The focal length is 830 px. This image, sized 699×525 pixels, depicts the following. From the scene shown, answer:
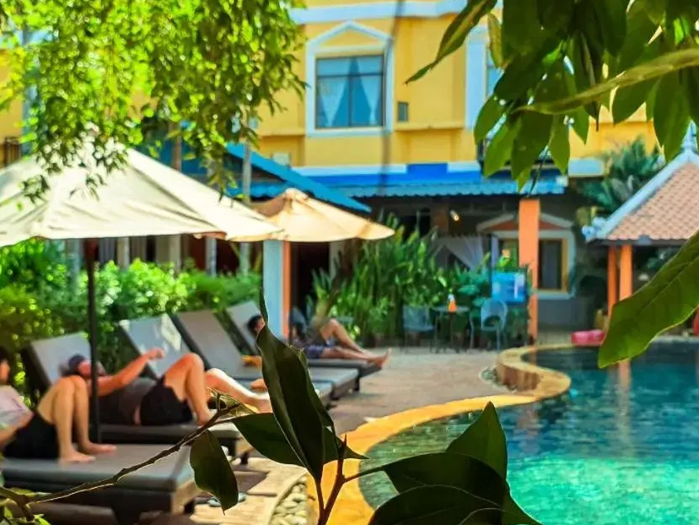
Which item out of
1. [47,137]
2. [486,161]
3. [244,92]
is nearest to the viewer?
[486,161]

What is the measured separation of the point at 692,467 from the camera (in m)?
5.75

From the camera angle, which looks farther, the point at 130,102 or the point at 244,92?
the point at 130,102

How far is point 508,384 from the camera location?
962cm

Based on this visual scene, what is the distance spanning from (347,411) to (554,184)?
8.09m

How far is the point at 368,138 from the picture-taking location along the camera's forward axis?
50.7ft

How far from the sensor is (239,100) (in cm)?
343

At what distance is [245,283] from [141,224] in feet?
18.1

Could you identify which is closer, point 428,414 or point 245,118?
point 245,118

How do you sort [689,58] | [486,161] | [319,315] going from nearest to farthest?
[689,58] < [486,161] < [319,315]

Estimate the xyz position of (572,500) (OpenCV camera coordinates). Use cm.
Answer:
(133, 142, 500)

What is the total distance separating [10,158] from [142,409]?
8.92 meters

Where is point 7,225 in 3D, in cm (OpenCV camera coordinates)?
(-209, -22, 497)

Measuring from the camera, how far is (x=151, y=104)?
15.0 ft

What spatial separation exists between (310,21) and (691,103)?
15190mm

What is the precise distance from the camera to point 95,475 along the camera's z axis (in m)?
3.88

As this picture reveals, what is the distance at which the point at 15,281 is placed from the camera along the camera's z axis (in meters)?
7.08

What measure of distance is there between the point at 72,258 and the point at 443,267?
8.25 m

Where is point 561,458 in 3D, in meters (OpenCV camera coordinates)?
(1.51, 1.40, 5.97)

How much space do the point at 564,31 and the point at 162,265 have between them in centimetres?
922

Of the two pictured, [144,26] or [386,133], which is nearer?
[144,26]

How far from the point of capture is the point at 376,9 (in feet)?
49.4

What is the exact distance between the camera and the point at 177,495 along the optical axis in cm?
388
